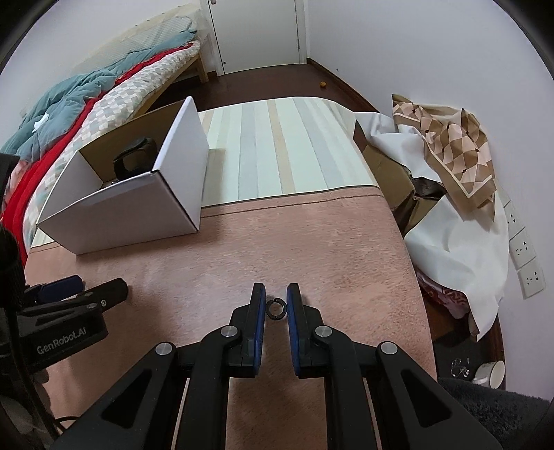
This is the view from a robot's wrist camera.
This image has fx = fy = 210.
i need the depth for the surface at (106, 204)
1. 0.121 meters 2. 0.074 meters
1
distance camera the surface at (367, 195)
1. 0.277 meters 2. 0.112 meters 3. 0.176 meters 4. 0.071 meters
3
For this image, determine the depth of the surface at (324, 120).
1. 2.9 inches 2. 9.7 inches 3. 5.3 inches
2
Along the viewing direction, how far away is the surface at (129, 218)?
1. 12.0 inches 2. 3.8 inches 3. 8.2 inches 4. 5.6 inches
4
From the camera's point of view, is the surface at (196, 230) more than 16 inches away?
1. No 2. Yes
1
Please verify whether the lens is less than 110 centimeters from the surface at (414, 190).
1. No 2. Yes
2
